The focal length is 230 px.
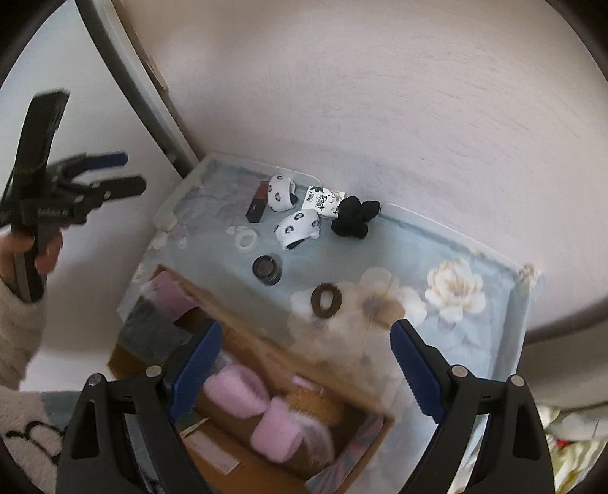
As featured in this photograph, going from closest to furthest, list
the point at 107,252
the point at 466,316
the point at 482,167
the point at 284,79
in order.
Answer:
the point at 482,167, the point at 284,79, the point at 466,316, the point at 107,252

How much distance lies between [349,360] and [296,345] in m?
0.071

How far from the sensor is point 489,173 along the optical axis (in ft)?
0.600

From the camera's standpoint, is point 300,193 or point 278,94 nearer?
point 278,94

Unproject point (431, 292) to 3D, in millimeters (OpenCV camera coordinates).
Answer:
(176, 48, 288)

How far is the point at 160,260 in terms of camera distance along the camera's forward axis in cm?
38.9

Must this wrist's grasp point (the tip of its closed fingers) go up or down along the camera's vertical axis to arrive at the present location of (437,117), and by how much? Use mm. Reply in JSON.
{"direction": "up", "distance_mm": 174}

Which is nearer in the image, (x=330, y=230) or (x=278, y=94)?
(x=278, y=94)

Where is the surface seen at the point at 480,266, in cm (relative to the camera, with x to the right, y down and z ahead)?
(27.2, 1.3, 28.7)

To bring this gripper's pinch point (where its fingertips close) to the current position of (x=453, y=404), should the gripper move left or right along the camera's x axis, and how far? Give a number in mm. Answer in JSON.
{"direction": "right", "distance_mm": 45}

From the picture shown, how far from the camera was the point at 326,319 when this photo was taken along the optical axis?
297 millimetres

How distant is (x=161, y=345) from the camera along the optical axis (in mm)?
222

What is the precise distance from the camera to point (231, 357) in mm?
290

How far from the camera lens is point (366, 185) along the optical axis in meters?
0.318

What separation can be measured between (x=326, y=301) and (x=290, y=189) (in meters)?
0.200

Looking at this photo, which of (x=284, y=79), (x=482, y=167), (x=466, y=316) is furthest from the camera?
(x=466, y=316)

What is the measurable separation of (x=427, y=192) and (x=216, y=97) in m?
0.347

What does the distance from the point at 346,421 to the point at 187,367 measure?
0.243 meters

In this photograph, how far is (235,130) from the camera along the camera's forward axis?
1.146 feet

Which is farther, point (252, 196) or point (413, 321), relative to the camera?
point (252, 196)

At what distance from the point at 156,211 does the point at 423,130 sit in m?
0.481

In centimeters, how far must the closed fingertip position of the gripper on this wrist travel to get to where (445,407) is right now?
8.8

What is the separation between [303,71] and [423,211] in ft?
0.788

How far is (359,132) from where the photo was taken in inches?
9.66

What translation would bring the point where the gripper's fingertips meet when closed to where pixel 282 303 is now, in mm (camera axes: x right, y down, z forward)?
(-30, 27, 188)

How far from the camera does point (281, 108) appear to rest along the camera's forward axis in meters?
0.266

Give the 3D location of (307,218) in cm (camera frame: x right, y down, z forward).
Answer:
(0.6, -5.6, 33.2)
